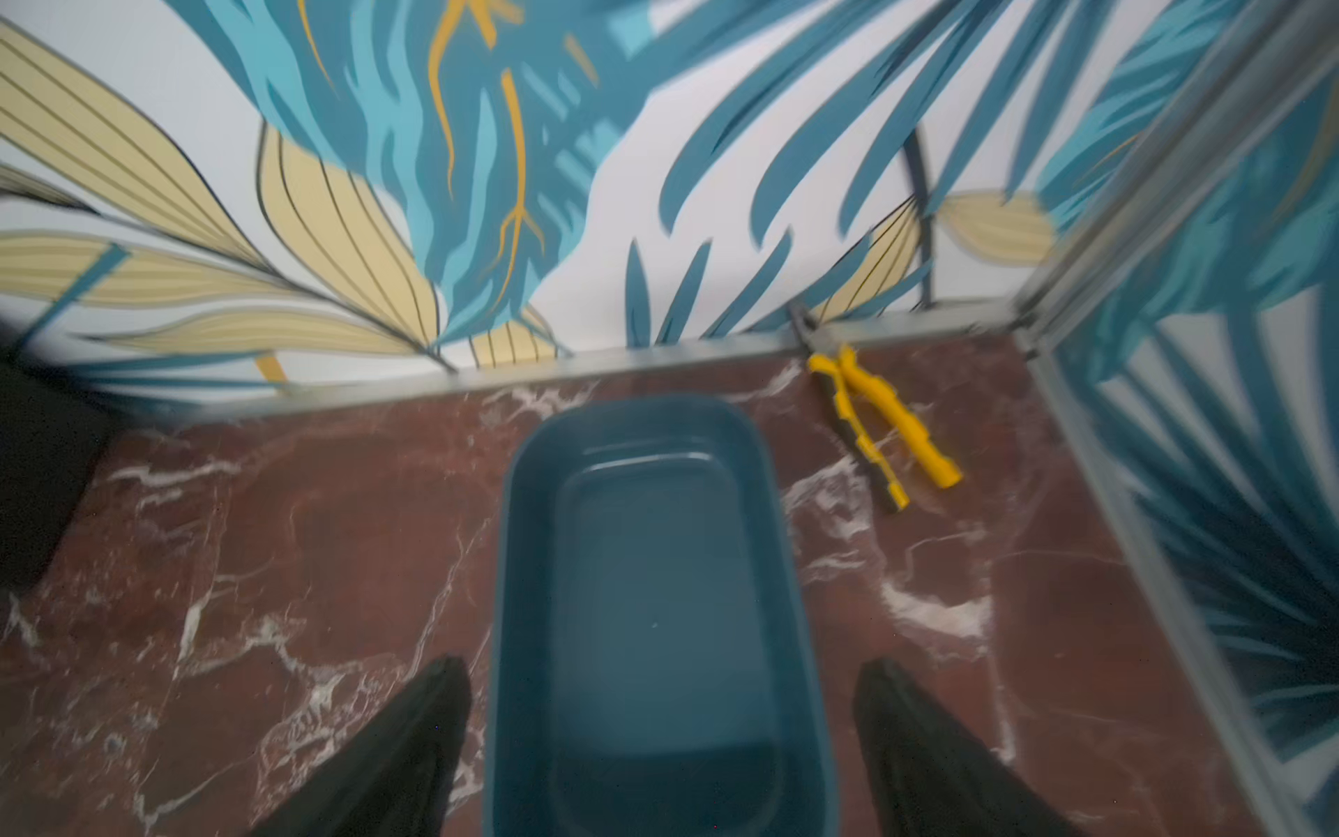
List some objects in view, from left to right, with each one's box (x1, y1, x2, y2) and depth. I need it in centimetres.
blue plastic tray: [485, 396, 838, 837], 30.0 cm
yellow pliers: [788, 301, 962, 511], 36.3 cm

